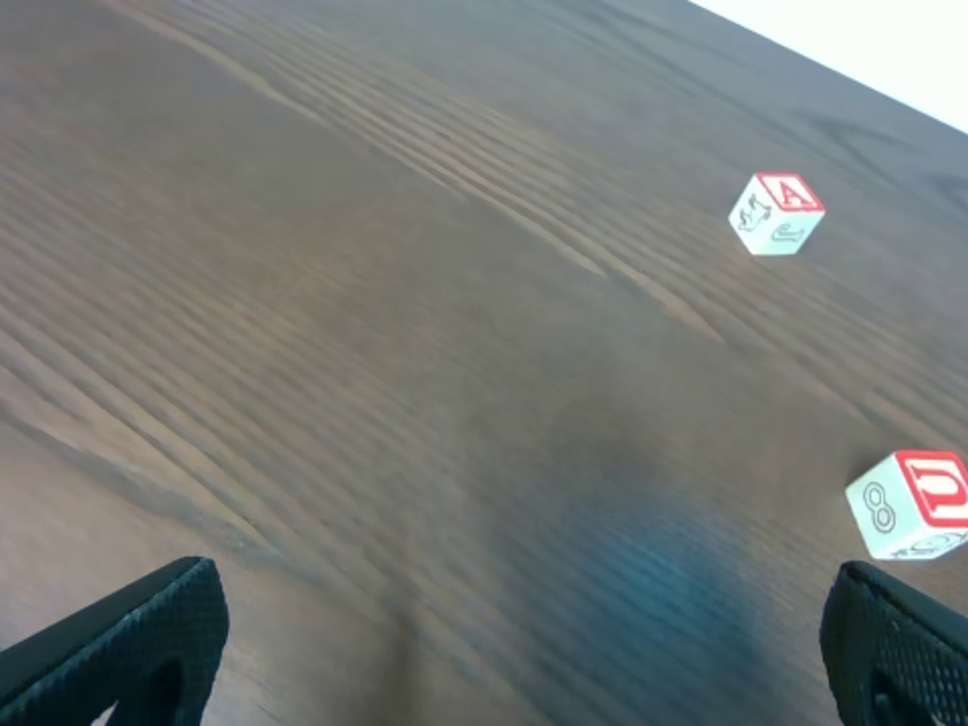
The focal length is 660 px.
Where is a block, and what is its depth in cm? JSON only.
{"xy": [914, 501], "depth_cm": 23.0}
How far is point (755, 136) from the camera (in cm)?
42.0
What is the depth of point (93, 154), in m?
0.278
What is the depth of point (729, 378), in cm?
28.4
